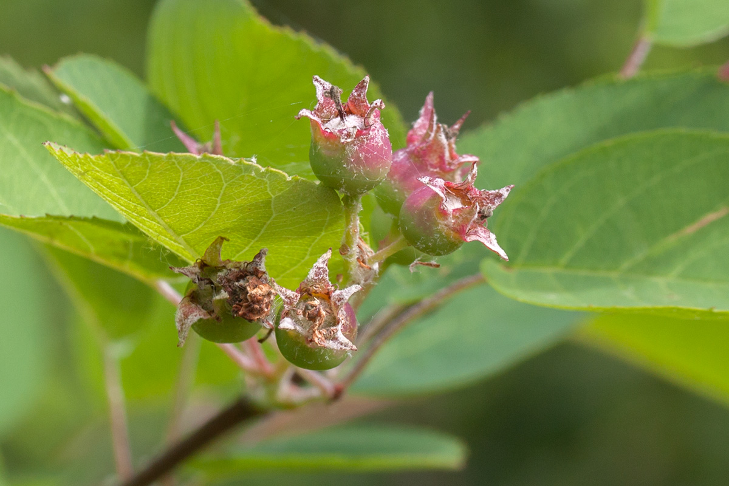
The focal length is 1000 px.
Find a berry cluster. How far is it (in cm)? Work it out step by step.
Position in the image: (350, 172)
Edge pixels: (181, 341), (467, 113)
Span in the image = √((467 - 181)² + (341 - 113)²) = 366 px
Physical span ≈ 3.1 cm
Depth = focal length · physical span / span in the image = 1000 · 3.1 / 366 = 8.5 cm
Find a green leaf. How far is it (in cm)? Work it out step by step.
Position in the image: (215, 205)
Edge pixels: (50, 150), (338, 237)
Span in the image = √((338 - 50)² + (237 - 150)²) = 301 px
Physical span ≈ 2.5 cm
Depth = focal length · physical span / span in the image = 1000 · 2.5 / 301 = 8.3 cm
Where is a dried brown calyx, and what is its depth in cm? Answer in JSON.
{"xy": [226, 290], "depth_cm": 8.3}
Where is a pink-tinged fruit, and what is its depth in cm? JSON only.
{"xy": [347, 138], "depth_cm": 8.2}
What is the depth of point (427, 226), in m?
0.084
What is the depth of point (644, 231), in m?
0.116
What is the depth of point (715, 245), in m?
0.112
